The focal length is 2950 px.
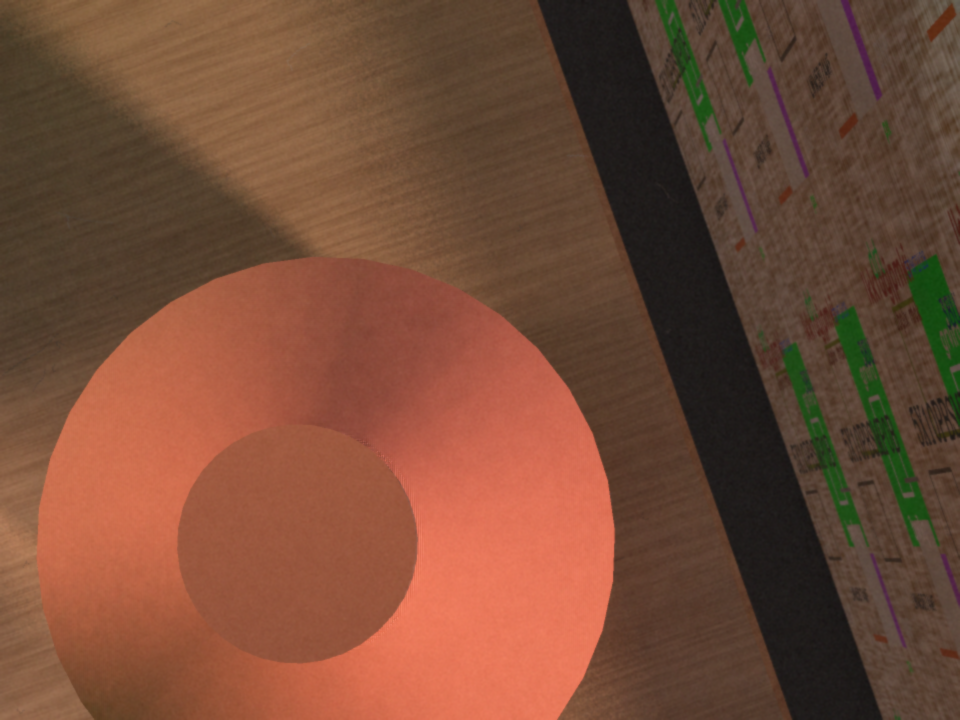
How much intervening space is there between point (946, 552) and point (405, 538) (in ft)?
2.22

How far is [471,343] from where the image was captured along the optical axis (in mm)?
438

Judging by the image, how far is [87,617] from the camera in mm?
433

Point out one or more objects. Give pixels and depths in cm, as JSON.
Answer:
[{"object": "bottle", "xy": [322, 512], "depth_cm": 37.1}]

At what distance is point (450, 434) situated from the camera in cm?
41.4

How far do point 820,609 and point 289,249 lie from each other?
0.73 m

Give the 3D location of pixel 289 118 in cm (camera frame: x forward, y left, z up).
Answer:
(68.7, 4.4, 5.6)

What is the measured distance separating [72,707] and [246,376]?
0.28 meters

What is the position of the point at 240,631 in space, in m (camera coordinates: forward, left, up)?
(0.370, 0.030, -0.034)

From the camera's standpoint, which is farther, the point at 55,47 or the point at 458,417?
the point at 55,47

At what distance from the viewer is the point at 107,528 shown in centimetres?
42.3

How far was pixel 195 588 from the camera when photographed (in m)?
0.37

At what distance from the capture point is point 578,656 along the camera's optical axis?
44.4cm

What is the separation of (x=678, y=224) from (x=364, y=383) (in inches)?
38.65

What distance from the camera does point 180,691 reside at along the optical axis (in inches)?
16.46

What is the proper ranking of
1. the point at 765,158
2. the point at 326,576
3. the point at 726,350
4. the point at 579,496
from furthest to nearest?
the point at 726,350
the point at 765,158
the point at 579,496
the point at 326,576

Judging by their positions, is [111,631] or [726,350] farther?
[726,350]

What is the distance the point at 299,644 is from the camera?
37.0cm
